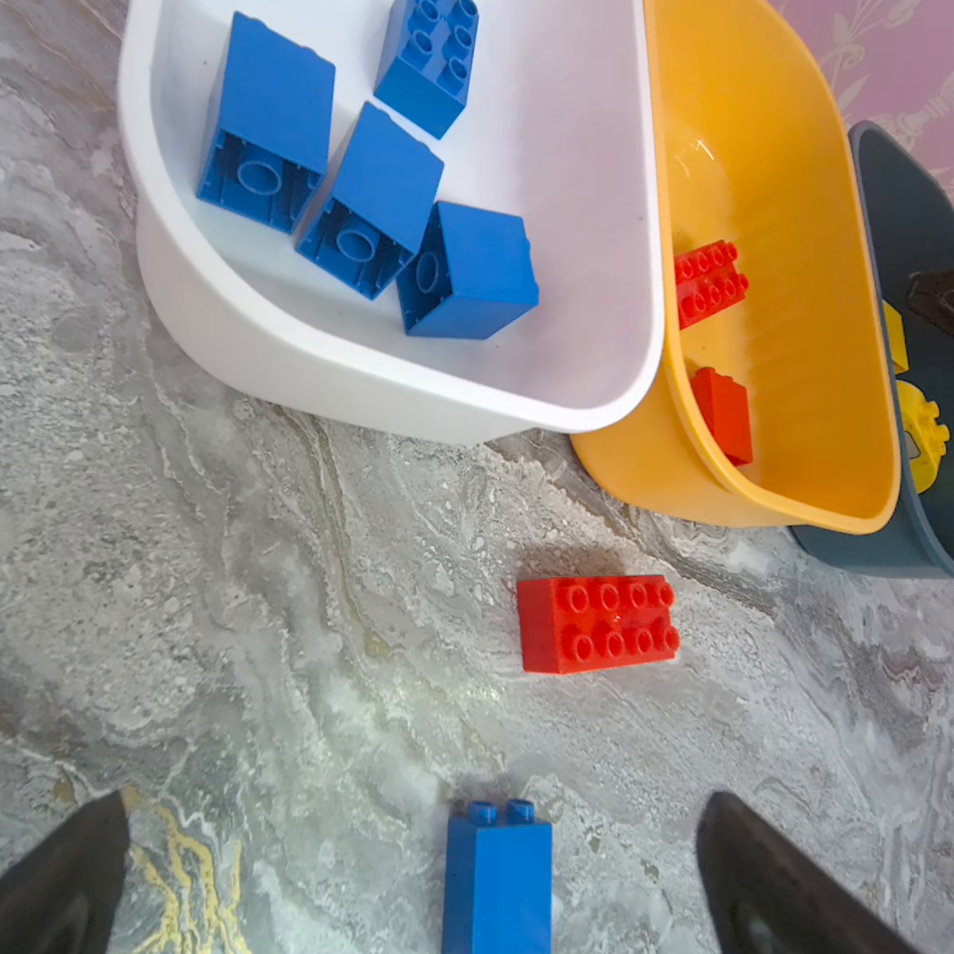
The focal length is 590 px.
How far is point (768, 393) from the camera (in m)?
0.319
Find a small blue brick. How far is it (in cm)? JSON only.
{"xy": [428, 32], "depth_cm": 22.7}
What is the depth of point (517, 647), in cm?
22.1
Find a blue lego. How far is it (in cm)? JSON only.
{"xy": [270, 110], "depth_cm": 16.9}
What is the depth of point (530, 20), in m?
0.268
